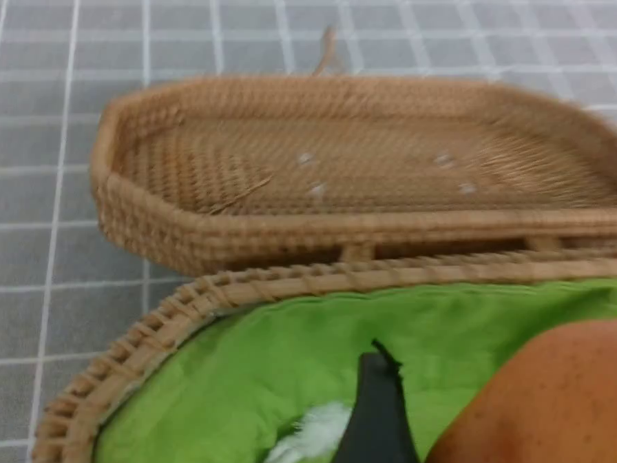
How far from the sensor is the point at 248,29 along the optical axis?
1.572 ft

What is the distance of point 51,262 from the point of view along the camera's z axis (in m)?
0.343

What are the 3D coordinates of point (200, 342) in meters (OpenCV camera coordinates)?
(-0.036, 0.037, 0.208)

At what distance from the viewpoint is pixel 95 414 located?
0.176 m

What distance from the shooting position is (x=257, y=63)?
45.8 cm

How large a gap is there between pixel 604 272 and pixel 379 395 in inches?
7.30

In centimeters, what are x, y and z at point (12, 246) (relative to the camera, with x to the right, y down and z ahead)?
(-16.4, 0.8, 34.6)

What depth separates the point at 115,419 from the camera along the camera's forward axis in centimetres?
18.1

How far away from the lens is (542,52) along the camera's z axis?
1.663ft

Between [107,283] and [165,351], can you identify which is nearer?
[165,351]

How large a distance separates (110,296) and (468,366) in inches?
7.45

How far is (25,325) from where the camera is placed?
0.320 m

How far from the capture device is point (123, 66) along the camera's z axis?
0.439 m

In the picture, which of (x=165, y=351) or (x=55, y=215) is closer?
(x=165, y=351)

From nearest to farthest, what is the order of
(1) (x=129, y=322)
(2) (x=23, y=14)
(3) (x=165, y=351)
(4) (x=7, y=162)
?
1. (3) (x=165, y=351)
2. (1) (x=129, y=322)
3. (4) (x=7, y=162)
4. (2) (x=23, y=14)

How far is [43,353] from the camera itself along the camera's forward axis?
0.312 meters

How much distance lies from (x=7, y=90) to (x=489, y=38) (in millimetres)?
363

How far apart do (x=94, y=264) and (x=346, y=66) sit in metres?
0.237

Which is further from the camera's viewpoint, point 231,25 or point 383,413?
point 231,25

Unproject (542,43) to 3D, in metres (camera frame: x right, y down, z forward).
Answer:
(0.191, -0.154, 0.515)

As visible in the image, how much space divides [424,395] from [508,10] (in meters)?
0.387

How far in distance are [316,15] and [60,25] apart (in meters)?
0.192

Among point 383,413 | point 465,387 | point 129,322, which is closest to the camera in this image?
point 383,413
